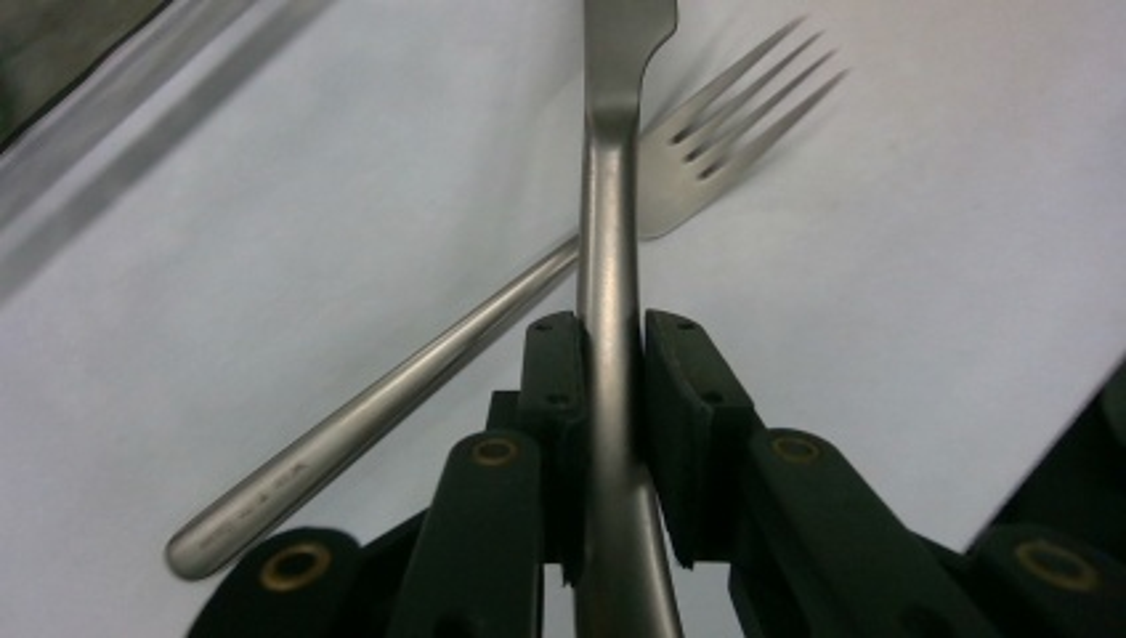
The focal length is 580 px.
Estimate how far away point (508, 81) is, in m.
0.148
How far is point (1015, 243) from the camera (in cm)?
16.0
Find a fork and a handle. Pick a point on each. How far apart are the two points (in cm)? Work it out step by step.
Fork: pixel (694, 160), depth ≈ 15.2 cm
Handle: pixel (282, 485), depth ≈ 13.5 cm
Gap in the image plane ≈ 12.9 cm
Depth gap = 15.2 - 13.5 = 1.7 cm
Straight-line distance = √(gap in the image plane² + depth gap²) = √(12.9² + 1.7²) = 13.0 cm
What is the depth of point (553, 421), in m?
0.069
